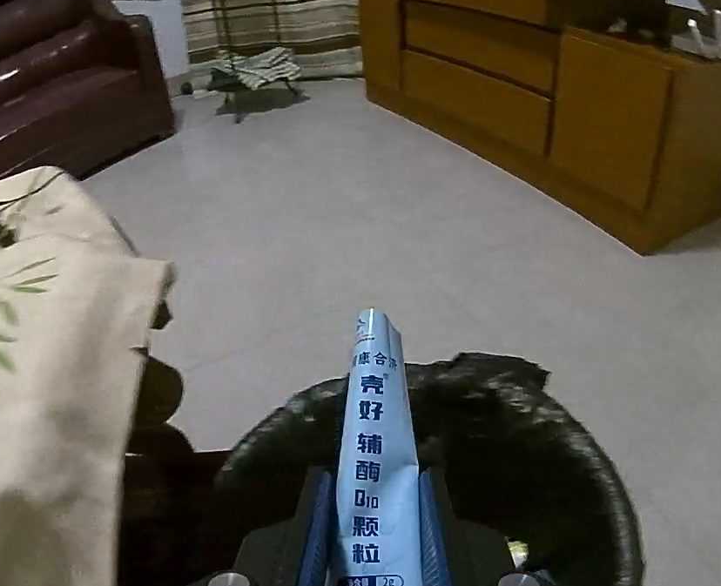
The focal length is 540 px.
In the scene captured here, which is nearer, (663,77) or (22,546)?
(22,546)

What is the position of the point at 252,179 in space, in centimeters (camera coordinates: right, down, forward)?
(-34.0, -36.3, 166.4)

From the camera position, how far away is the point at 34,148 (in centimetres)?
163.0

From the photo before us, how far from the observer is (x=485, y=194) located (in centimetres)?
145.7

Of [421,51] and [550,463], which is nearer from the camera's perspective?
[550,463]

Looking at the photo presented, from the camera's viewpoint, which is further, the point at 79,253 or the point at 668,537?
the point at 668,537

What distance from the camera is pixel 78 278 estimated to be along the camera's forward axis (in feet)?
0.853

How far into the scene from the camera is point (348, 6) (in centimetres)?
214.6

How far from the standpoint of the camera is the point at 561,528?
26.2 centimetres

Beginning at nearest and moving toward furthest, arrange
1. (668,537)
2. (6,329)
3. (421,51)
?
(6,329) → (668,537) → (421,51)

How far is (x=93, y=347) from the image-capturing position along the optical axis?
233 mm

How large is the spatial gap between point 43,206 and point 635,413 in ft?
3.026

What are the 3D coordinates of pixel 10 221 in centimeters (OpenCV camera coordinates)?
(-28.1, -6.5, 36.6)

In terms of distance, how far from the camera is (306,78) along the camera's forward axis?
7.779ft

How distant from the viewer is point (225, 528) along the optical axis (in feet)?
0.943

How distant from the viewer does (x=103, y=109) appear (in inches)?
70.16

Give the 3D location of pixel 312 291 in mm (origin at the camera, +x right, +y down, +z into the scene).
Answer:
(-107, -5, 1190)

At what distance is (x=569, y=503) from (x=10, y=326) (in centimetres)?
30.8

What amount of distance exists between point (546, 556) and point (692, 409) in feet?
2.473

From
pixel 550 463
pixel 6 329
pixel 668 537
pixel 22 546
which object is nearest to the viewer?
pixel 22 546

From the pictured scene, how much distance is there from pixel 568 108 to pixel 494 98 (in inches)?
11.17

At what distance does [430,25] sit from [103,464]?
1673 mm

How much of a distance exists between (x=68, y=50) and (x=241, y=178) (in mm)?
1168
